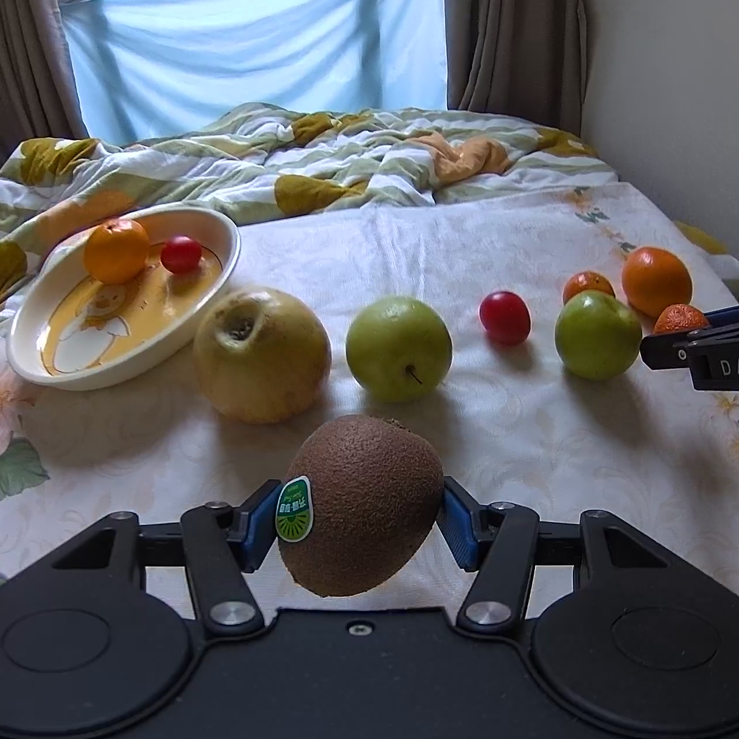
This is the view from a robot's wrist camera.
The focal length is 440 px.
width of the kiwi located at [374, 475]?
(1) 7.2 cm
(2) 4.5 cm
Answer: (2) 4.5 cm
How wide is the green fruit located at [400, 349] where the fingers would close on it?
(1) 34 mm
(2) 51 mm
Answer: (2) 51 mm
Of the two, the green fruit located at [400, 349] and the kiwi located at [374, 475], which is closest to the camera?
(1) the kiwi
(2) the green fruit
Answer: (1) the kiwi
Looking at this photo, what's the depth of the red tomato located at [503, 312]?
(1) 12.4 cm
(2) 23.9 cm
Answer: (2) 23.9 cm
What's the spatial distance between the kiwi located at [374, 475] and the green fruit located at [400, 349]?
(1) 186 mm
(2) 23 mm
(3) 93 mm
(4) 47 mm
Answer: (3) 93 mm
